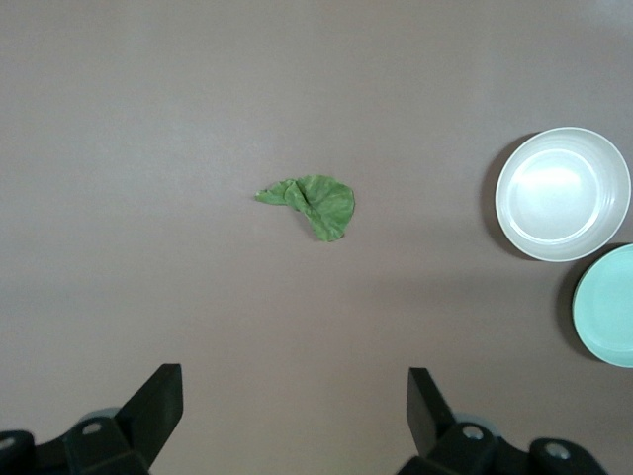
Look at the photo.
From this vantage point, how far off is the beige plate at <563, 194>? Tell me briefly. Depth: 58.0 cm.
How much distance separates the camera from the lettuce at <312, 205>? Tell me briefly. Maybe 58.7 cm.
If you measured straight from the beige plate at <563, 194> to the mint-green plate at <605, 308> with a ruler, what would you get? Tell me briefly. Around 19.4 cm.
